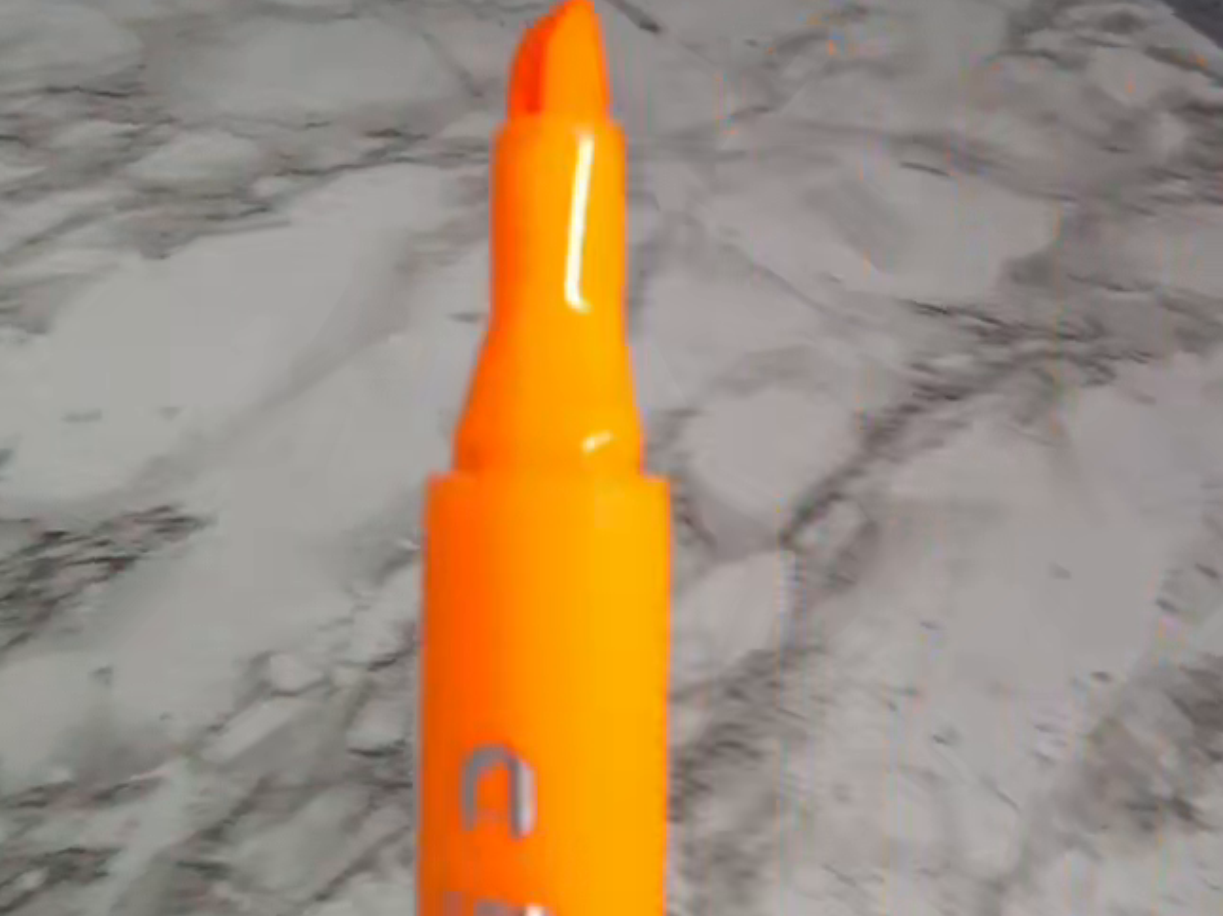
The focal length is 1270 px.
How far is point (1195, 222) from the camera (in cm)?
51.6
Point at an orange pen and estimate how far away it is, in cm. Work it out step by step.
Location: (546, 790)
Endpoints: (420, 791), (668, 794)
Size in the image = sqrt((668 - 420)^2 + (794 - 791)^2) = 248 px
True size: about 1.5 cm
Depth = focal length * true size / size in the image = 1270 * 1.5 / 248 = 7.7 cm
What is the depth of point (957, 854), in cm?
31.4
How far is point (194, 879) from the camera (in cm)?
27.5
